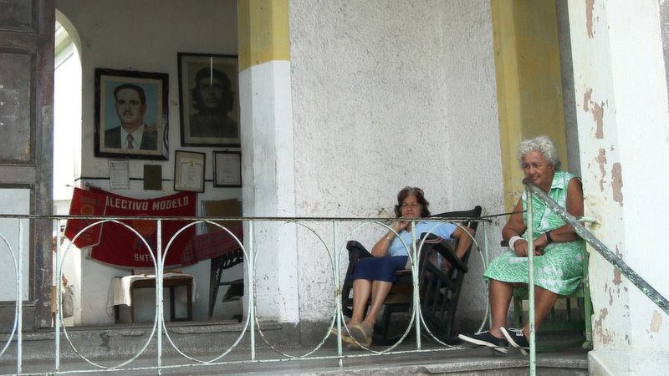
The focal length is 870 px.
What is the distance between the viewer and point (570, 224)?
3799mm

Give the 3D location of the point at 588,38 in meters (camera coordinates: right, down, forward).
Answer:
(1.17, -0.69, 4.03)

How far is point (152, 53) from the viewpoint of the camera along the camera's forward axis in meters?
8.88

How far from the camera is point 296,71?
18.4 ft

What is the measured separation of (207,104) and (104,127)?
42.1 inches

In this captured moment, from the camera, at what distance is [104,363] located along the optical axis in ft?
15.3

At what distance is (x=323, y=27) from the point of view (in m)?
5.75

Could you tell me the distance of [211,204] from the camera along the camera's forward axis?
29.0 ft

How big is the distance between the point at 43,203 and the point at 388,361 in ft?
8.02

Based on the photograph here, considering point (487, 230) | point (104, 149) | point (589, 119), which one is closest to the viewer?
point (589, 119)

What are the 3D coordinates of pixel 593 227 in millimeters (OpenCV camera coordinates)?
(1184, 182, 3982)

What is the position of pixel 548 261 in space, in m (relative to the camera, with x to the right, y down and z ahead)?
(1.07, 0.37, 4.33)

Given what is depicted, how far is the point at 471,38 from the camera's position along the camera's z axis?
5.80 meters

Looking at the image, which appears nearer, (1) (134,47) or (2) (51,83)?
(2) (51,83)

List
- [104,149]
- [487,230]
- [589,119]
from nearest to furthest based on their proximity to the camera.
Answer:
[589,119]
[487,230]
[104,149]

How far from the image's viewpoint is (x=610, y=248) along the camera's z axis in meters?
3.88

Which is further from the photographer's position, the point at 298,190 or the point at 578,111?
the point at 298,190

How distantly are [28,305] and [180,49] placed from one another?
14.1ft

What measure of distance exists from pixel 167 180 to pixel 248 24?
3.46m

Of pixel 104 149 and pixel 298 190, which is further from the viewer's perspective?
pixel 104 149

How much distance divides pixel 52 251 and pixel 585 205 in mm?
3302

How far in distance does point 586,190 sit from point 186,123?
5.63 metres

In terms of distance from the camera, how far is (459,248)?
17.4 ft
